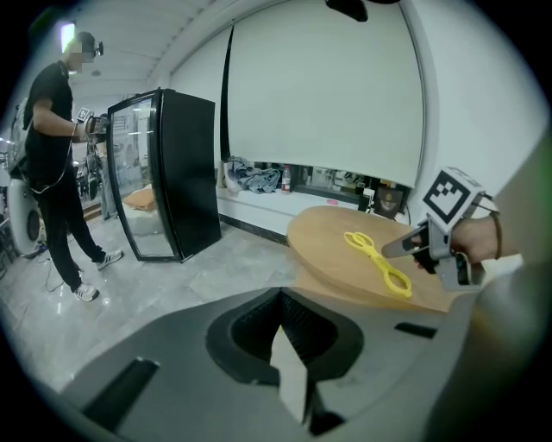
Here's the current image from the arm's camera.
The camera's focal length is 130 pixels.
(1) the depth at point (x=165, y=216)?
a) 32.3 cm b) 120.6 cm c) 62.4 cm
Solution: c
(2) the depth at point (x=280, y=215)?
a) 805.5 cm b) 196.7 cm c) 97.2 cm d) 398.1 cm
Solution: c
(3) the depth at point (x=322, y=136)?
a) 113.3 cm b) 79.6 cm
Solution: b
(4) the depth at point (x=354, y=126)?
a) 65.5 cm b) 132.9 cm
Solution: a
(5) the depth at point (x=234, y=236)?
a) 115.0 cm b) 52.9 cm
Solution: a
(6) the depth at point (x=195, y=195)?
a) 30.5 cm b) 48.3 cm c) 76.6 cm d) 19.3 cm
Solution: c
